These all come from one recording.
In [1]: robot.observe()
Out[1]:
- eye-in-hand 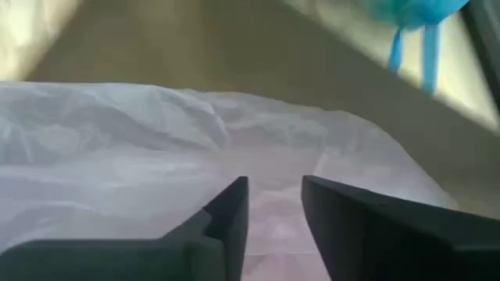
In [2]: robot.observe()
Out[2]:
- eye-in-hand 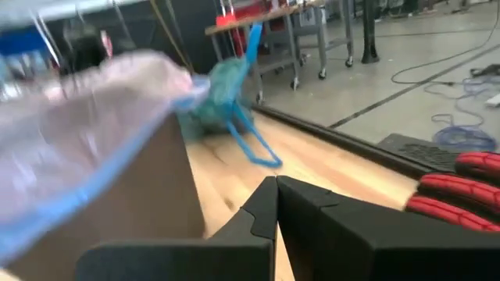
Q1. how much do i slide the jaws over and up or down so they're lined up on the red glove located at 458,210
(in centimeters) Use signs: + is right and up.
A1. (17.6, -8.1)

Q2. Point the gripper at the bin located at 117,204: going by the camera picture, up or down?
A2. down

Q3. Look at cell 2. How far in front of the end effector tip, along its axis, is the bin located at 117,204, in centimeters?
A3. 10.0

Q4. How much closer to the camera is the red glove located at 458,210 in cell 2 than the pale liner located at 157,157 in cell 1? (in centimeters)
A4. 7.5

